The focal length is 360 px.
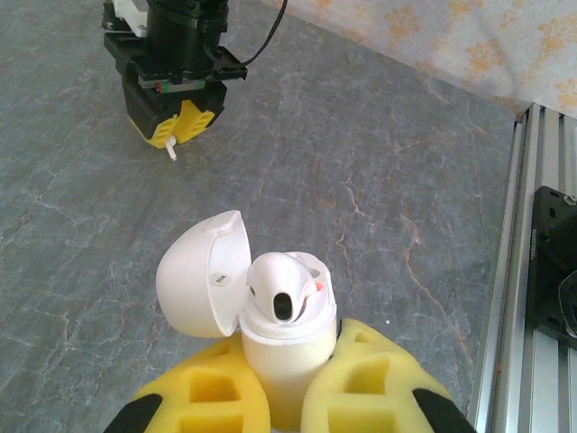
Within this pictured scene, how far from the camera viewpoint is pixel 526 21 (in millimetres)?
502

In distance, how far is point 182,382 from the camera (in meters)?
0.065

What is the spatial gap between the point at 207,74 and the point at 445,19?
44.6cm

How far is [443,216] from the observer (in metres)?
0.376

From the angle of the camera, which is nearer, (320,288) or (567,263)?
(320,288)

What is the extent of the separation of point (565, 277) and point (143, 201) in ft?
1.332

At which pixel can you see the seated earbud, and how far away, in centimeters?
[281,290], 6.7 centimeters

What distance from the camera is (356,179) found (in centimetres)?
38.6

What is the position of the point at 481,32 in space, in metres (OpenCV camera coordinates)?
(0.301, -0.282, 0.535)

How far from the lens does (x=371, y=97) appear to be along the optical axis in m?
0.487

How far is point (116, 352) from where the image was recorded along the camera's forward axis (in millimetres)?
242

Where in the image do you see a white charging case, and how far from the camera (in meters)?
(290, 336), 0.067 meters

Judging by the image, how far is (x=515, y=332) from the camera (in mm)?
307

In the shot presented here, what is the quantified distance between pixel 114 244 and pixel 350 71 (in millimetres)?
405

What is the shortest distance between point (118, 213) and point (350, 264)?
0.684ft

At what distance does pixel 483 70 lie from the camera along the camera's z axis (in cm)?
56.8

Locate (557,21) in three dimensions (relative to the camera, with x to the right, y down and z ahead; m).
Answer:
(0.379, -0.272, 0.488)

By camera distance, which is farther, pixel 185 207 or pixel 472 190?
pixel 472 190

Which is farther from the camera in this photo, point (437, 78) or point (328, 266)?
point (437, 78)
